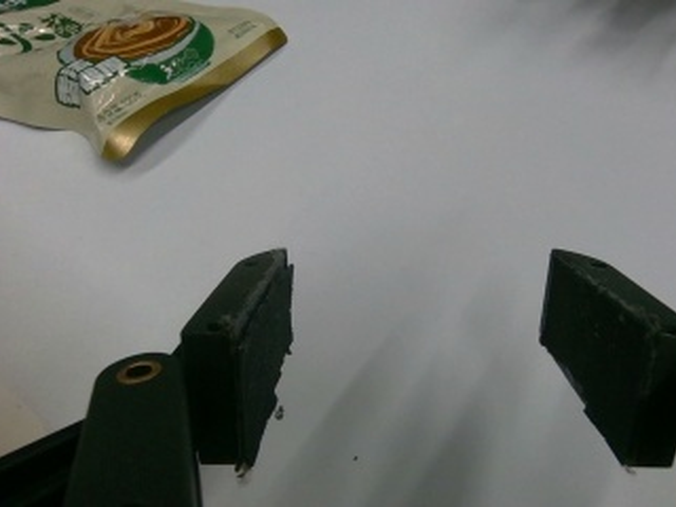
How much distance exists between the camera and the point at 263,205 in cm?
17.9

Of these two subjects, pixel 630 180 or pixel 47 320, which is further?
pixel 630 180

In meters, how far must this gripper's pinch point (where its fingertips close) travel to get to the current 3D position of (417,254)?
0.051

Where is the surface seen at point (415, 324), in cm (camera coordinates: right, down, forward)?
(2.5, 2.3, 14.5)

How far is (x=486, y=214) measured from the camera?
6.78 inches

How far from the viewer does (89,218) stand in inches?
7.01

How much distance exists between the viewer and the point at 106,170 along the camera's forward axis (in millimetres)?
194

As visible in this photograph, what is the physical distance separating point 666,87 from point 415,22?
14.0 cm

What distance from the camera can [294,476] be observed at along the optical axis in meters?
0.120

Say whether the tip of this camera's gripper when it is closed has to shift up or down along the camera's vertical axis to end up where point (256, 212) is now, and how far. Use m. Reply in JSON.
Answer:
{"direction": "up", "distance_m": 0.023}

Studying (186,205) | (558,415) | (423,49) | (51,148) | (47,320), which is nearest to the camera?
(558,415)

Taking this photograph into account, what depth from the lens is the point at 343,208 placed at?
0.177 m

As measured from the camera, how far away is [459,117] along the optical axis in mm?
209

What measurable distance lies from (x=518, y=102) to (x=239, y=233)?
146 mm

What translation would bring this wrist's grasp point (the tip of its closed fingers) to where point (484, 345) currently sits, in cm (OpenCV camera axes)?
(2.6, 2.1, 2.8)

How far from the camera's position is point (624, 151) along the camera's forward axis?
191 mm

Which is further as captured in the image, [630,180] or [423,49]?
[423,49]

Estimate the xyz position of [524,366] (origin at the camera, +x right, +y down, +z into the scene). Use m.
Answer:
(0.057, 0.034, 0.135)

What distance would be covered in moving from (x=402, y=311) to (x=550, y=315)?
59 millimetres

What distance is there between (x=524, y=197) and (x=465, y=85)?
0.079 meters

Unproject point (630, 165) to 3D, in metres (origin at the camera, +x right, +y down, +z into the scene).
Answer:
(0.125, -0.038, 0.186)

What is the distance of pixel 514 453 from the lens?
0.395 feet

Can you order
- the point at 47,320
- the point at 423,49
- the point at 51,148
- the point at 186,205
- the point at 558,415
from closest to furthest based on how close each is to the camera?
the point at 558,415 < the point at 47,320 < the point at 186,205 < the point at 51,148 < the point at 423,49

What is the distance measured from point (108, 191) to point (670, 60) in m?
0.286

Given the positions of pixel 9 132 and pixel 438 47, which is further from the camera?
pixel 438 47

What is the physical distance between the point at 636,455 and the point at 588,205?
125mm

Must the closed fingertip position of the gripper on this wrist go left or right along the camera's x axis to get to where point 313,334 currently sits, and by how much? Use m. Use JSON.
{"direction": "left", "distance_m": 0.027}
